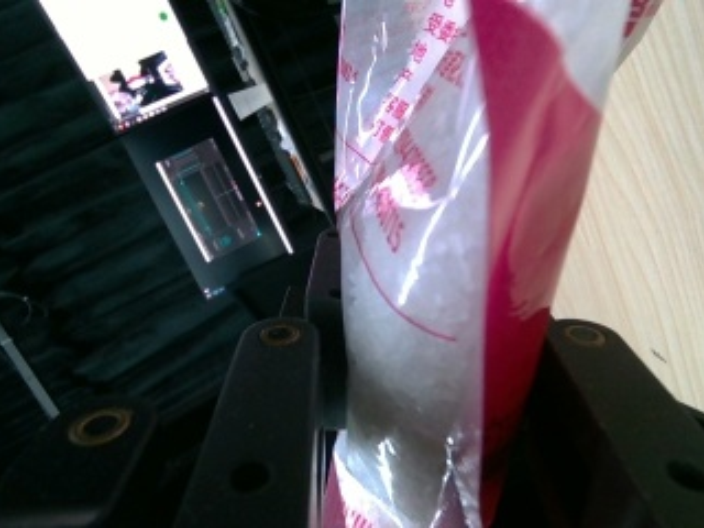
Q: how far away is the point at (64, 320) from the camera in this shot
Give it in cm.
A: 305.5 centimeters
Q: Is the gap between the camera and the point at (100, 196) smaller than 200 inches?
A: yes
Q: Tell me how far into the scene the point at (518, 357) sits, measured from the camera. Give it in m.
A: 0.065 meters
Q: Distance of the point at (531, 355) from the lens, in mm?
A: 66 millimeters
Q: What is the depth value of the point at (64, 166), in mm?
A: 2929 millimeters
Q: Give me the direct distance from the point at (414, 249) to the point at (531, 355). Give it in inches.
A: 0.9 inches
